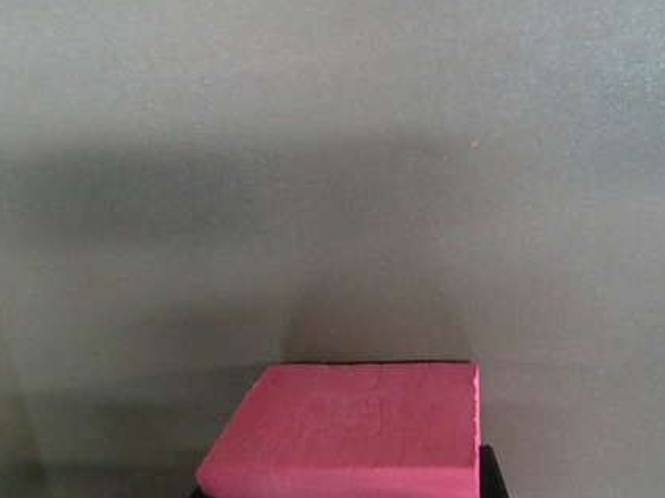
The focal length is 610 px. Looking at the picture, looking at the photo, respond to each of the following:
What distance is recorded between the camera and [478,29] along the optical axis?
158mm

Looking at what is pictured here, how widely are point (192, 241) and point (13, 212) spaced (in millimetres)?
58

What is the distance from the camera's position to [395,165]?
0.170 meters

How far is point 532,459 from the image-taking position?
17.9cm

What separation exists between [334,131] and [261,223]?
0.034 m

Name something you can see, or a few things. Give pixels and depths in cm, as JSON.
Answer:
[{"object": "pinkish-red cube", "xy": [348, 494], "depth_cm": 12.5}]

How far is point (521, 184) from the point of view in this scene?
16.3 centimetres

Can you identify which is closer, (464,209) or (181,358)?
(464,209)

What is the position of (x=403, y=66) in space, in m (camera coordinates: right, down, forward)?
(0.019, -0.049, 0.164)

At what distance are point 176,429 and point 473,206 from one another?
0.384ft

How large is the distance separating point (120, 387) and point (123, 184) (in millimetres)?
65

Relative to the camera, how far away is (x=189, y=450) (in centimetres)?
20.0

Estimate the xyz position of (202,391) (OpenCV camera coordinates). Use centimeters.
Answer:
(-4.0, 4.5, 19.5)

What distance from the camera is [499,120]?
0.161 metres

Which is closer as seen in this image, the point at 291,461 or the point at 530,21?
the point at 291,461

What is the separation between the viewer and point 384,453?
12.8cm

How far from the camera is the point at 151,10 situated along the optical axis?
0.175 metres

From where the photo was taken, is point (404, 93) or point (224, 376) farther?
point (224, 376)
